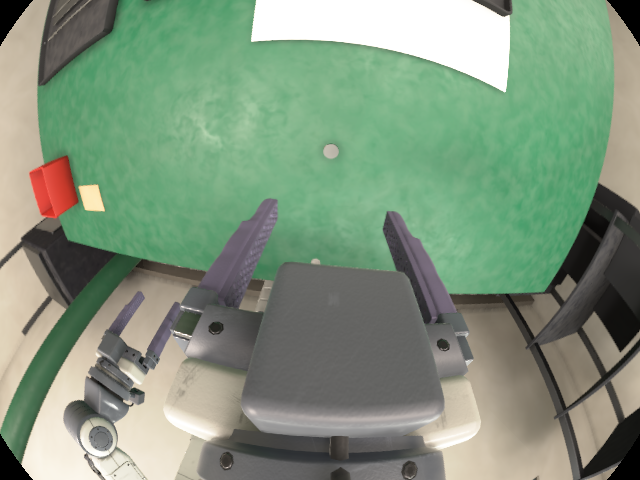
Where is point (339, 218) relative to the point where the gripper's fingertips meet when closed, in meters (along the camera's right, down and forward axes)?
(0.036, -0.030, 0.343)

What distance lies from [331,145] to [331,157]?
25 mm

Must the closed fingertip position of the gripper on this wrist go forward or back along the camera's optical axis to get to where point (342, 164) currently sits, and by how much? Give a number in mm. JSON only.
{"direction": "forward", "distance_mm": 276}

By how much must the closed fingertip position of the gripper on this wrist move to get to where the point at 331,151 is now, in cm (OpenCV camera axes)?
(1.4, -15.5, 25.3)

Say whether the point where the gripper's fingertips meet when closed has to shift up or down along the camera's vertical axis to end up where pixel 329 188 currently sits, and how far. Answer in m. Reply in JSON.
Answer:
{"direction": "up", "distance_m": 0.091}

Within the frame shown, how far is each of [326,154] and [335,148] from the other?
0.071 ft

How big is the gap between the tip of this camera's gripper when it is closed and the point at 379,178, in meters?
0.33

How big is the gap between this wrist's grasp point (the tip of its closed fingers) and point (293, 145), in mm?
317

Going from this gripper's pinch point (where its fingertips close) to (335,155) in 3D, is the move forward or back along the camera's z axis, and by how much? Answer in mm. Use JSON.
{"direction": "forward", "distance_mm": 257}

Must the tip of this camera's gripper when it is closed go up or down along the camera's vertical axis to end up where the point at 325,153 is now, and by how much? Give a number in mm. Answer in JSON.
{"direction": "up", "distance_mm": 152}

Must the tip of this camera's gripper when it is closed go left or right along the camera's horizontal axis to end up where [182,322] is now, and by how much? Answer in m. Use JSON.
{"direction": "left", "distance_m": 0.056}

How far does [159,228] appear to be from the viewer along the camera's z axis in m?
0.55

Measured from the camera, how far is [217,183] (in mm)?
477

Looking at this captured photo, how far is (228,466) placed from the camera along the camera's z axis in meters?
0.02

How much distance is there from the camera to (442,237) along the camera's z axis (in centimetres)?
52.0

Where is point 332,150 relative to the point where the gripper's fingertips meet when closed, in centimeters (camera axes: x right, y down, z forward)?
(1.6, -15.7, 25.2)

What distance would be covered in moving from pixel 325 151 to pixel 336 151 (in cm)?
2.2

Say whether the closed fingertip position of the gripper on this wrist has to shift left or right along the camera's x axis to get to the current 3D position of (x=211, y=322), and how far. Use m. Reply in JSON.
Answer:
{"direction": "left", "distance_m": 0.040}

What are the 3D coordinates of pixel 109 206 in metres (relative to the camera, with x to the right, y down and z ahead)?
(-0.708, -0.113, 0.518)

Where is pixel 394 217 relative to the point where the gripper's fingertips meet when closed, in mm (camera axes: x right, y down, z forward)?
(44, 3, -14)
